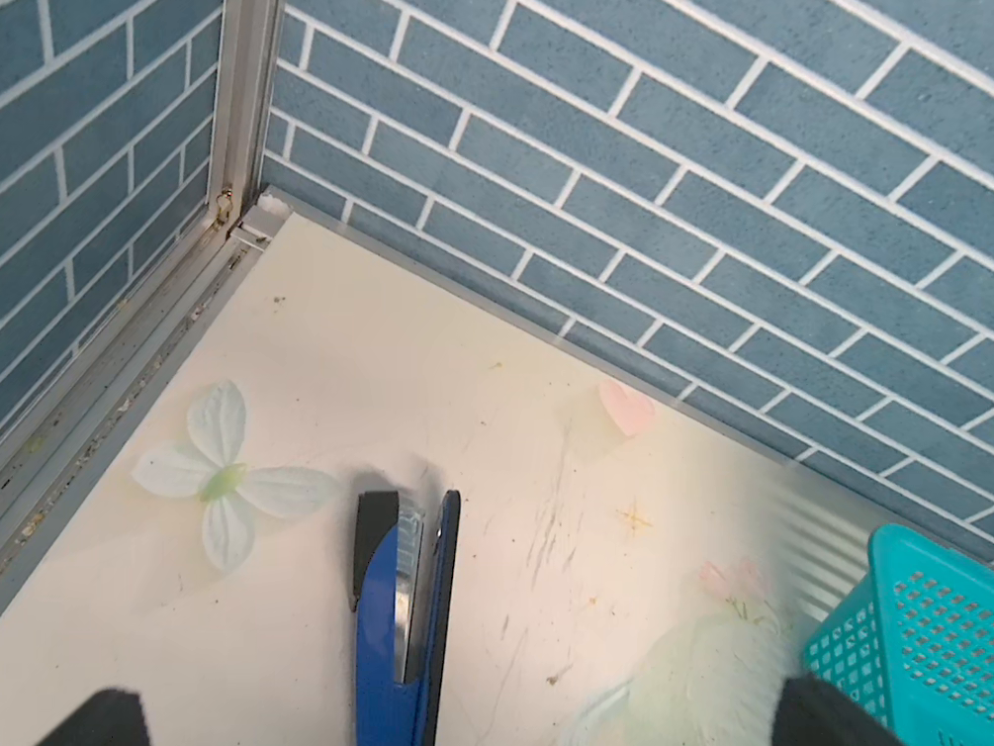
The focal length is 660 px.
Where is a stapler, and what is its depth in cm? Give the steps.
Position in the image: (405, 561)
Edges: (355, 645), (444, 653)
Apparent size = sqrt((444 - 355)**2 + (653 - 645)**2) = 89 px
True size ~ 4.8 cm
Distance = focal length * true size / apparent size = 660 * 4.8 / 89 = 35.6 cm
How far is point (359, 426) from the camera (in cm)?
45.8
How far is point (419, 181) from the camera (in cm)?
54.6
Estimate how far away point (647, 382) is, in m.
0.608
